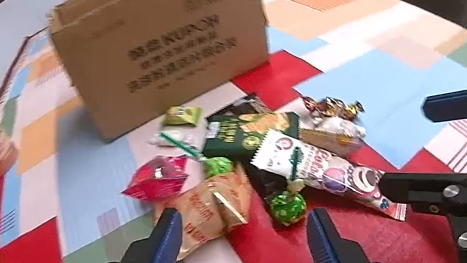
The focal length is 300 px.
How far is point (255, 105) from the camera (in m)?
0.295
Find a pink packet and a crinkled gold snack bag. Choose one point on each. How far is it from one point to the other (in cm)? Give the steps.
Pink packet: pixel (157, 180), depth ≈ 22.3 cm
Crinkled gold snack bag: pixel (214, 211), depth ≈ 19.8 cm
Gap across the image ≈ 5.1 cm
Depth gap = 22.3 − 19.8 = 2.5 cm
Distance = √(gap across the image² + depth gap²) = √(5.1² + 2.5²) = 5.7 cm
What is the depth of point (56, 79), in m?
0.502
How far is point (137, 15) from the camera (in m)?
0.251
